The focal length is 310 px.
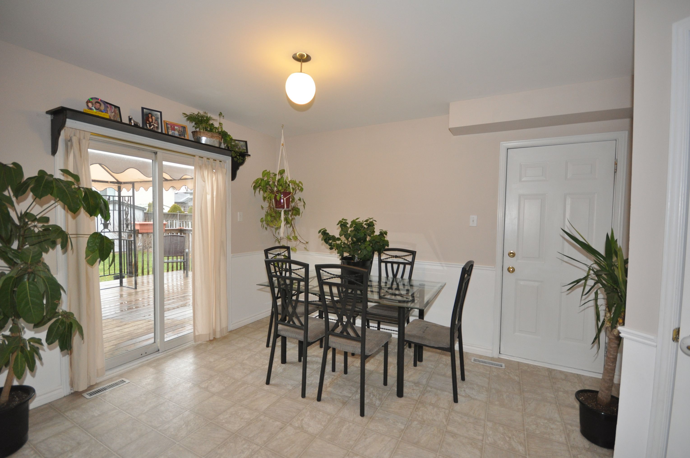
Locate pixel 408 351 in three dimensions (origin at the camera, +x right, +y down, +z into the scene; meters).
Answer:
(0.67, 1.29, 3.31)

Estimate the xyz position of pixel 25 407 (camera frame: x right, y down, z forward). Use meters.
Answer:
(-1.91, 1.07, 1.88)

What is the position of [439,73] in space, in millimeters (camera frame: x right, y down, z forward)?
(750, -1239, 2510)

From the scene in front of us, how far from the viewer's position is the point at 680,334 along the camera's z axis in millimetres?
1269

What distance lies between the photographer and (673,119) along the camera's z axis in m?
1.29

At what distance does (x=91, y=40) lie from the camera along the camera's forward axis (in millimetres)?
2100

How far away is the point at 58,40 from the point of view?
2094mm

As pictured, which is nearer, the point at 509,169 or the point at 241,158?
the point at 509,169

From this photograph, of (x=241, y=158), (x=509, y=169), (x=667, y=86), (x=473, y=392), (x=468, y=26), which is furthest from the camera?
(x=241, y=158)

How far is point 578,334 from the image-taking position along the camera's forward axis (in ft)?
9.58

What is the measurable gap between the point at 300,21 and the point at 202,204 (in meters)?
2.21

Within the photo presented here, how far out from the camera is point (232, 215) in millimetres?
3871

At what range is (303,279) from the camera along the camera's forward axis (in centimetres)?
233

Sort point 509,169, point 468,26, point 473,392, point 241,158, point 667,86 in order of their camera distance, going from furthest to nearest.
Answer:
point 241,158, point 509,169, point 473,392, point 468,26, point 667,86

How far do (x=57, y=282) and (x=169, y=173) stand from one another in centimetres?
163

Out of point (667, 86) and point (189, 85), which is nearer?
point (667, 86)

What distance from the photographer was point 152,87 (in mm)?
2850

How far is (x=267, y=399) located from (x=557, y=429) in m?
2.02

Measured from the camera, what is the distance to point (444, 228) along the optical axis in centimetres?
349

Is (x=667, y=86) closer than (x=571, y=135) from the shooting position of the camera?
Yes

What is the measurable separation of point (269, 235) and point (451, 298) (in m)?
2.54

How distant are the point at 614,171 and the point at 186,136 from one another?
4.04 meters

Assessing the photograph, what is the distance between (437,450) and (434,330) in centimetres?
90
